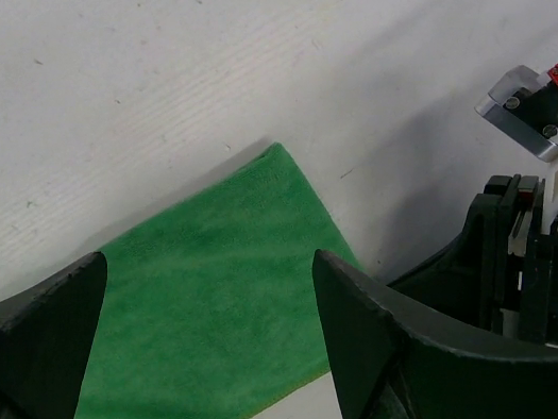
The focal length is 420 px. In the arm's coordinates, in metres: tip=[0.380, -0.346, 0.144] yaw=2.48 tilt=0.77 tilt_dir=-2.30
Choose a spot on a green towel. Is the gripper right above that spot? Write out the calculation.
Green towel: at (208, 332)
Going straight down, the gripper lands at: (205, 211)
Offset right in the picture ~ 0.002 m
Offset up in the picture ~ -0.079 m
Picture right, in the arm's axes = (cos(yaw), sin(yaw)) = (cos(2.48), sin(2.48)) = (-0.789, 0.614)
Picture up, in the arm's axes = (-sin(yaw), cos(yaw)) = (-0.614, -0.789)
Move = offset right * picture right + offset up * picture up = 0.002 * (-0.789, 0.614) + (-0.079) * (-0.614, -0.789) = (0.047, 0.064) m
Target = tip + move = (0.380, -0.346) + (0.047, 0.064) = (0.427, -0.282) m
Length of the move = sqrt(0.047**2 + 0.064**2) = 0.079 m
Lined up (within 0.02 m)? 0.079 >= 0.02, so no
